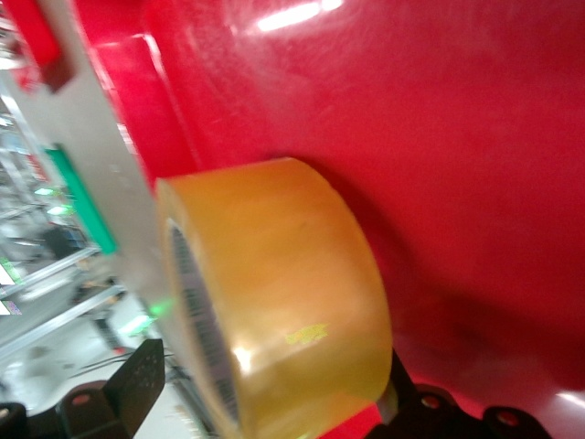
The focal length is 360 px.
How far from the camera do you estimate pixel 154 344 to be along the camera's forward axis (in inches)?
5.56

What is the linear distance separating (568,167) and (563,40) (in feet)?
0.081

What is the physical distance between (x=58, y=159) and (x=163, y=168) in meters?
0.806

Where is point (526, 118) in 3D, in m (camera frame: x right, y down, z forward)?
(0.049, -0.022, 0.074)

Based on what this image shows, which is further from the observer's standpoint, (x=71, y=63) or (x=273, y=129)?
(x=71, y=63)

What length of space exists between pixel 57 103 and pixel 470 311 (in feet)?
2.253

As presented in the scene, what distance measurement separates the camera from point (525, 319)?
0.320ft

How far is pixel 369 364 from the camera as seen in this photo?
10.7 centimetres

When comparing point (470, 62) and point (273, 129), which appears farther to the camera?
point (273, 129)

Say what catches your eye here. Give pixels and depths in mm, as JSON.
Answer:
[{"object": "tape", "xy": [284, 311], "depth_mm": 96}, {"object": "tray floor", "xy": [440, 136], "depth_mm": 91}]

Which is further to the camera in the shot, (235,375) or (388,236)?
(388,236)

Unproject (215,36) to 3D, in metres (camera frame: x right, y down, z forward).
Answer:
(-0.033, -0.077, 0.145)

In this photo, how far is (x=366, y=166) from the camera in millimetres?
116

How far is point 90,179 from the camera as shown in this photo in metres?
0.722

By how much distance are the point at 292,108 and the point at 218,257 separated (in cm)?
6.4

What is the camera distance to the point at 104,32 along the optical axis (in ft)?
0.602

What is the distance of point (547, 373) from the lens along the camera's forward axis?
101mm

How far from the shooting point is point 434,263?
113mm
